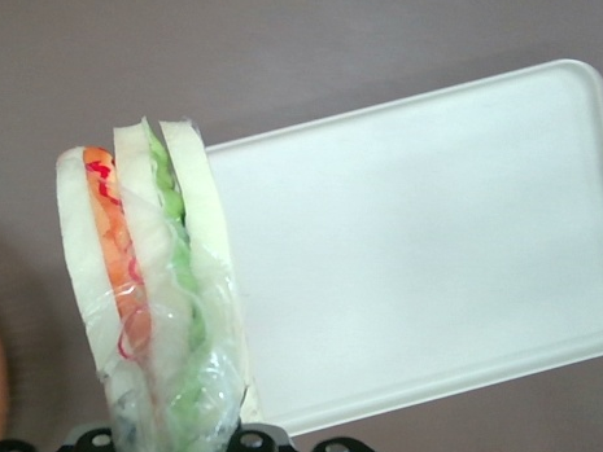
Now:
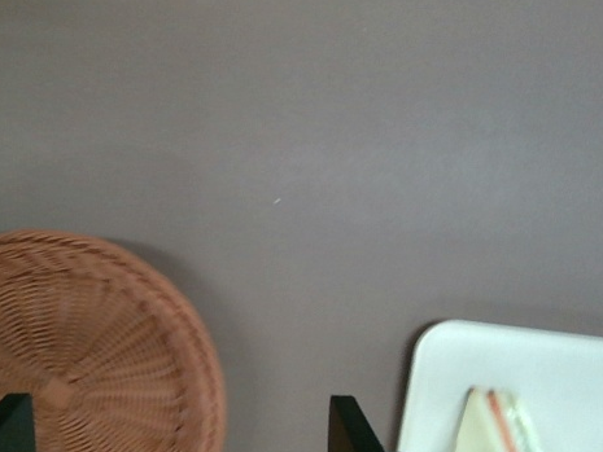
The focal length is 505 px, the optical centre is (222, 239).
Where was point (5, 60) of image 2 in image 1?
out of view
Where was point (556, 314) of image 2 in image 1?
[307, 109]
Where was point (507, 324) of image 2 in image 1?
[263, 138]
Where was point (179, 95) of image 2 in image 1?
out of view
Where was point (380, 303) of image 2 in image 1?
hidden
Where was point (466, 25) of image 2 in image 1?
out of view
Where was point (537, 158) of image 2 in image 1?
out of view
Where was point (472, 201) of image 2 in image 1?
[176, 30]
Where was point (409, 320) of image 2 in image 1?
hidden
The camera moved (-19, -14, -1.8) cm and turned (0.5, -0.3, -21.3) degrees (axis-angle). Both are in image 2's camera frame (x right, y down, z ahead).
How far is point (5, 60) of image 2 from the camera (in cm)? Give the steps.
Same point in image 1: out of view, so can't triangulate
Depth ≈ 43.4 cm
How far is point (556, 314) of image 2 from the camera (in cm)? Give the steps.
Same point in image 1: (307, 109)
Lens distortion: small
With the camera's turn undone = (307, 109) rotated by (-0.5, 0.3, 21.3) degrees = (350, 154)
Disparity in x = 350 - 556 = -206 px
Pixels from centre = 350 - 222 = 128 px
Depth = (focal length × move right - pixels from centre × move ahead) / disparity = (505 × (-19) - 128 × (-1.8)) / (-206) = (-9595 - (-230.4)) / (-206) = -9364.6 / (-206) = 45.5 cm
